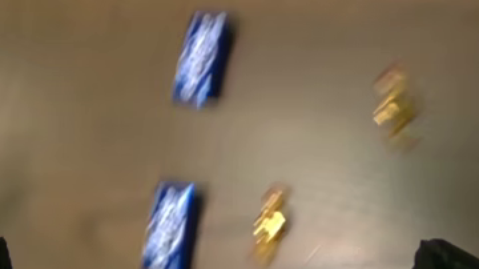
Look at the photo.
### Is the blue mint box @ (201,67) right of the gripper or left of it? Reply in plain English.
Relative to my fingers, the blue mint box @ (201,67) is on my left.

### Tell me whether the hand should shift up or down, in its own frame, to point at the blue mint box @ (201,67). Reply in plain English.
To aim directly at the blue mint box @ (201,67), the end effector must shift, in its own frame, down.

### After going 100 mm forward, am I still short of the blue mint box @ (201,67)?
Yep

